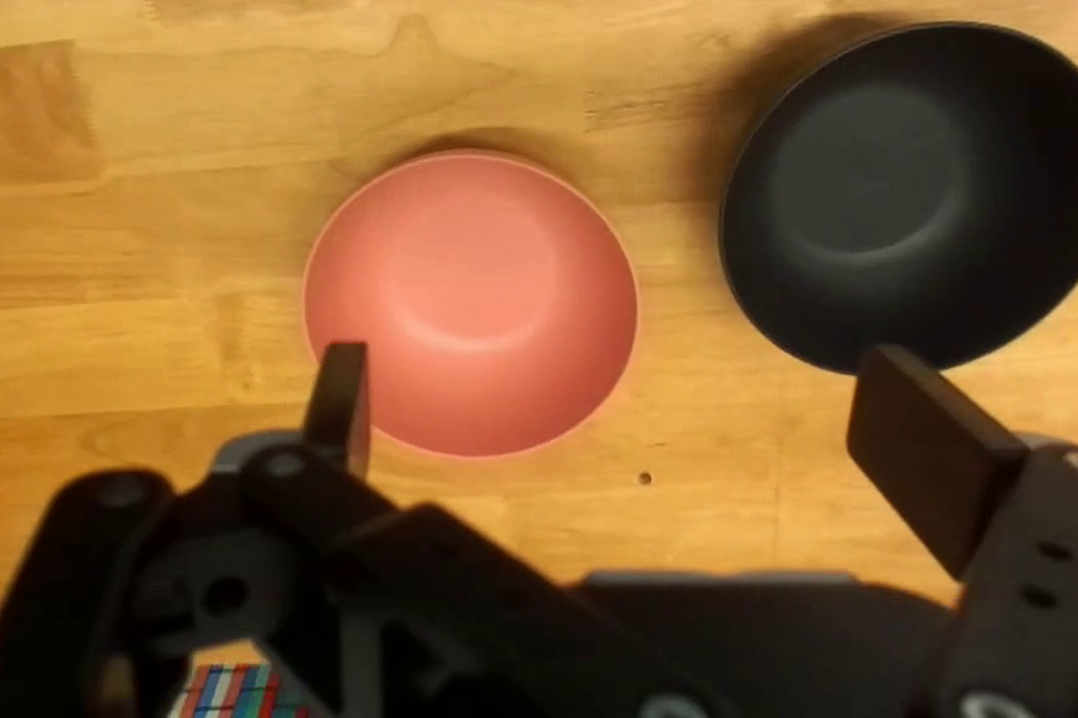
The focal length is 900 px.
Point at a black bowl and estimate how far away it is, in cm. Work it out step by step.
Pixel: (924, 189)
Opposite edges: (828, 62), (1013, 340)
Span in pixels = sqrt((1013 - 828)^2 + (340 - 62)^2) = 334 px
Real span: about 16.9 cm
Depth = focal length * real span / span in pixels = 900 * 16.9 / 334 = 45.5 cm
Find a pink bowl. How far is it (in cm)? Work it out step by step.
Pixel: (470, 300)
Opposite edges: (374, 179), (573, 428)
Span in pixels = sqrt((573 - 374)^2 + (428 - 179)^2) = 319 px
Real span: about 17.4 cm
Depth = focal length * real span / span in pixels = 900 * 17.4 / 319 = 49.1 cm
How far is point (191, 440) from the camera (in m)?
0.59
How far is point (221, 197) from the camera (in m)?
0.52
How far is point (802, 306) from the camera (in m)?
0.49
